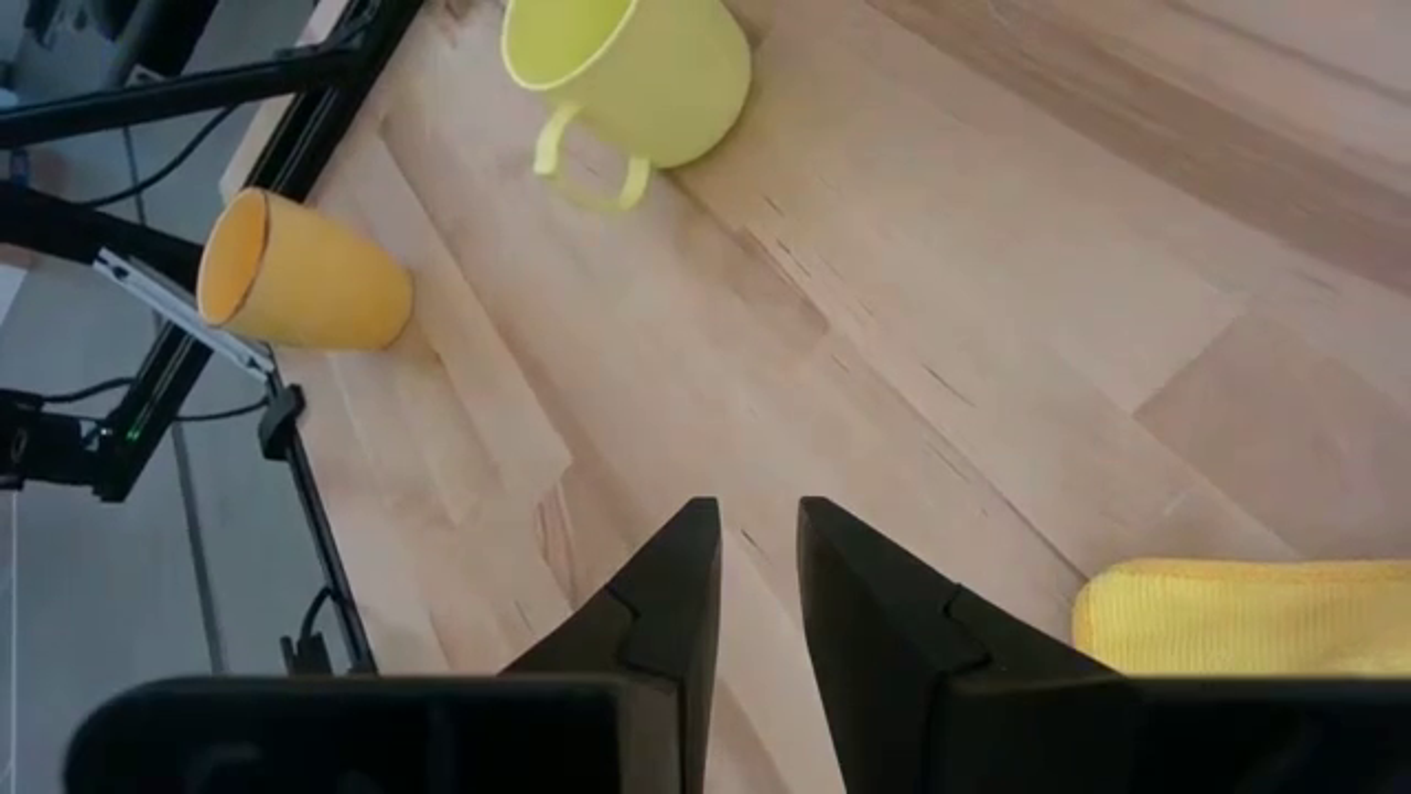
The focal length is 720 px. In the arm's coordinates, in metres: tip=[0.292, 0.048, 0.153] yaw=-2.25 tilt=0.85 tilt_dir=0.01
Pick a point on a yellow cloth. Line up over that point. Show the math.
Yellow cloth: at (1173, 616)
Going straight down, the gripper lands at: (1022, 559)
Gap right in the image: about 0.042 m
Gap up in the image: about -0.017 m
Image right, in the arm's axes = (cos(yaw), sin(yaw)) = (cos(-2.25), sin(-2.25)) = (-0.628, -0.778)
Image up, in the arm's axes = (-sin(yaw), cos(yaw)) = (0.778, -0.628)
Move = gap right * image right + gap up * image up = 0.042 * (-0.628, -0.778) + (-0.017) * (0.778, -0.628) = (-0.040, -0.022) m
New position = tip + move = (0.292, 0.048) + (-0.040, -0.022) = (0.252, 0.026) m
Distance to move = sqrt((-0.040)^2 + (-0.022)^2) = 0.046 m
Lined up before moving (within 0.02 m)? 0.046 >= 0.02, so no
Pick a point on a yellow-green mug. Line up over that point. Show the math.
Yellow-green mug: at (633, 65)
Going straight down, the gripper lands at: (1022, 559)
Gap right in the image: about -0.111 m
Gap up in the image: about 0.197 m
Image right, in the arm's axes = (cos(yaw), sin(yaw)) = (cos(-2.25), sin(-2.25)) = (-0.628, -0.778)
Image up, in the arm's axes = (-sin(yaw), cos(yaw)) = (0.778, -0.628)
Move = gap right * image right + gap up * image up = -0.111 * (-0.628, -0.778) + 0.197 * (0.778, -0.628) = (0.223, -0.037) m
New position = tip + move = (0.292, 0.048) + (0.223, -0.037) = (0.515, 0.011) m
Distance to move = sqrt(0.223^2 + (-0.037)^2) = 0.226 m
Lined up before moving (within 0.02 m)? 0.226 >= 0.02, so no
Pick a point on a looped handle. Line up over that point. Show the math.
Looped handle: at (552, 135)
Going straight down, the gripper lands at: (1022, 559)
Gap right in the image: about -0.153 m
Gap up in the image: about 0.178 m
Image right, in the arm's axes = (cos(yaw), sin(yaw)) = (cos(-2.25), sin(-2.25)) = (-0.628, -0.778)
Image up, in the arm's axes = (-sin(yaw), cos(yaw)) = (0.778, -0.628)
Move = gap right * image right + gap up * image up = -0.153 * (-0.628, -0.778) + 0.178 * (0.778, -0.628) = (0.235, 0.007) m
New position = tip + move = (0.292, 0.048) + (0.235, 0.007) = (0.527, 0.055) m
Distance to move = sqrt(0.235^2 + 0.007^2) = 0.235 m
Lined up before moving (within 0.02 m)? 0.235 >= 0.02, so no
